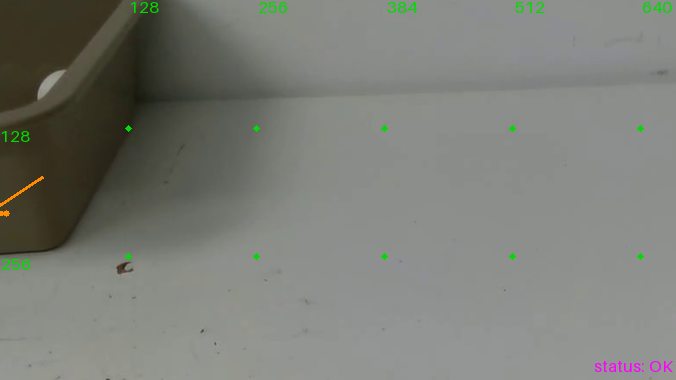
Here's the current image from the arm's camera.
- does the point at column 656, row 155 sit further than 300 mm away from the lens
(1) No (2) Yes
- 2
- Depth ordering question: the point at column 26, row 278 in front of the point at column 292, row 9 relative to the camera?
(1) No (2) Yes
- 2
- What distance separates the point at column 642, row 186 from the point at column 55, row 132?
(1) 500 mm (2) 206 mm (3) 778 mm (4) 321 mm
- 4
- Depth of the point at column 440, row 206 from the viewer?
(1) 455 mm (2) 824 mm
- 1
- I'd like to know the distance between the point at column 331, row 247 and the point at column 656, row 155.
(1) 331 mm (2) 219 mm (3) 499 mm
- 2
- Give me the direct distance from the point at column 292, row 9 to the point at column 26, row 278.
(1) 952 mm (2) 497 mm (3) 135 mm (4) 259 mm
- 4
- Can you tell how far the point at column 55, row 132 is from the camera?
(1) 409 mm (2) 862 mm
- 1
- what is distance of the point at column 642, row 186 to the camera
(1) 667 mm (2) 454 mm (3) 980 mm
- 2
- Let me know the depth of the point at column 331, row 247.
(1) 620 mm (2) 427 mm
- 2
